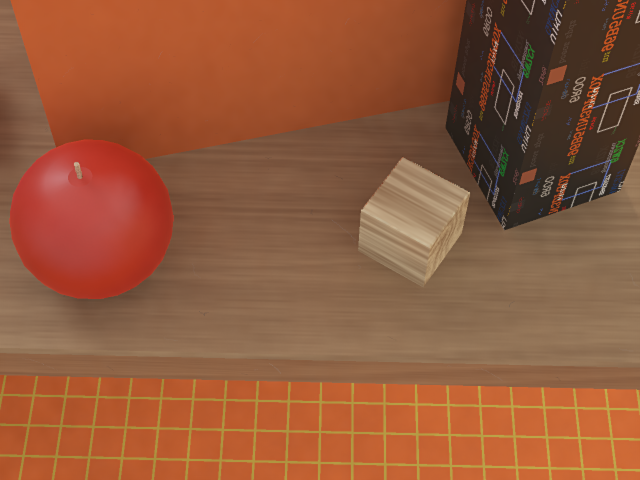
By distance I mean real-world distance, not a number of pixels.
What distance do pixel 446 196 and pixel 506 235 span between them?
0.06 meters

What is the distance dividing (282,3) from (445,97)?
13.7 cm

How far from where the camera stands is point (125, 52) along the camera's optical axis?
0.56 metres

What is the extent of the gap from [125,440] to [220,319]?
0.84 meters

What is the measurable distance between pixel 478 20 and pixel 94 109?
20.2 centimetres

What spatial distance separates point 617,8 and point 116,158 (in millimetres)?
242

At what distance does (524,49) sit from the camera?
519 mm

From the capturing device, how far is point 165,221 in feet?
1.84

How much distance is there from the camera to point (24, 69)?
2.206 ft

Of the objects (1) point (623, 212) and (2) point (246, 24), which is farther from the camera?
(1) point (623, 212)

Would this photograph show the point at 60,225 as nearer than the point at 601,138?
Yes

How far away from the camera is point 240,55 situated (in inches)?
23.07

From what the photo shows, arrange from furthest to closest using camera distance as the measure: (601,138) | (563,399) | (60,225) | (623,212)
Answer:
(563,399), (623,212), (601,138), (60,225)

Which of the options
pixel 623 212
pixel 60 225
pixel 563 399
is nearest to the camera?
pixel 60 225

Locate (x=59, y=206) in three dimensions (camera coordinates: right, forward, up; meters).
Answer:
(-0.122, 0.535, 0.016)

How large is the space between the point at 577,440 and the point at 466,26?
0.92 metres

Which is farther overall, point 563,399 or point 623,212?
point 563,399

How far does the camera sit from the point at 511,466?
4.496 feet

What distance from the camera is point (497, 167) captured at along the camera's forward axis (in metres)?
0.59

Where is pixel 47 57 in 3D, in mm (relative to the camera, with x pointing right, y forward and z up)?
(-132, 553, 88)

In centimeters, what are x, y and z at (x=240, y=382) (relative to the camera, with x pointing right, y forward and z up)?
(-9.9, 142.6, -17.8)

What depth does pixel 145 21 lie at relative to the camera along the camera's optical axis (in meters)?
0.55

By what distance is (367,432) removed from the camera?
139.2 cm
